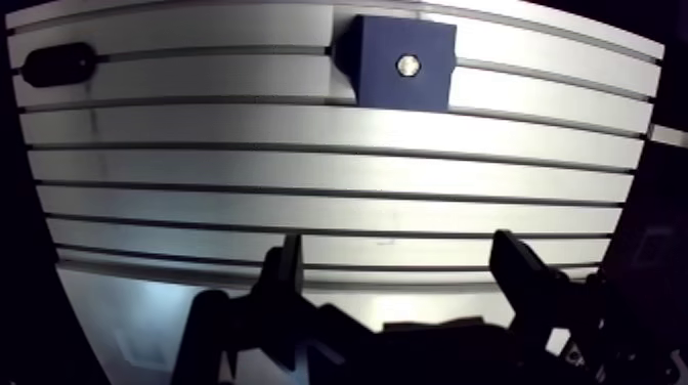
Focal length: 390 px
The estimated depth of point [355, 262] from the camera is 0.463 metres.
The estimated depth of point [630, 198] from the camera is 0.440 metres.
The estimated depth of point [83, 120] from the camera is 0.380 metres.
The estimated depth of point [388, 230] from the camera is 0.445 metres.
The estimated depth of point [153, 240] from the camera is 0.453 metres.
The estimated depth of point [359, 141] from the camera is 0.394 metres.
